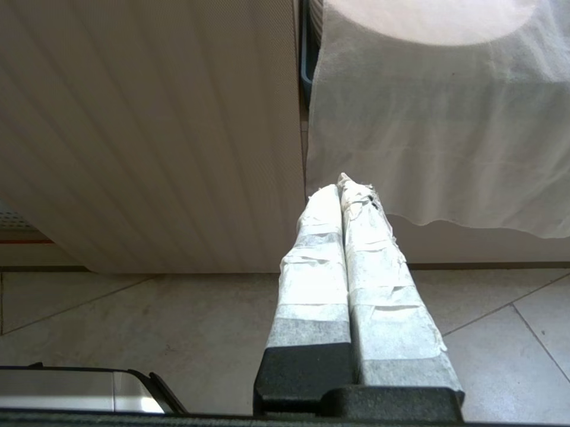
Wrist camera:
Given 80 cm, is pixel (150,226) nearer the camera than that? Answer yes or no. Yes.
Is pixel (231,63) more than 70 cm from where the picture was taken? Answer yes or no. No.
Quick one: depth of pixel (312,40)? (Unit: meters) Pixel (312,40) lies at roughly 0.359 m from the camera.
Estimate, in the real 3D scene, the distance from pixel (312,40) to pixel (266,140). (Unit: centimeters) Pixel (312,40) and pixel (266,140) sit about 10.6 cm from each other.
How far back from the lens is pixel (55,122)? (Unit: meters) The camera sees pixel (55,122) at a depth of 0.375 m.
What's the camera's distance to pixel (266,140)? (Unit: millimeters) Pixel (266,140) is at a depth of 386 mm.
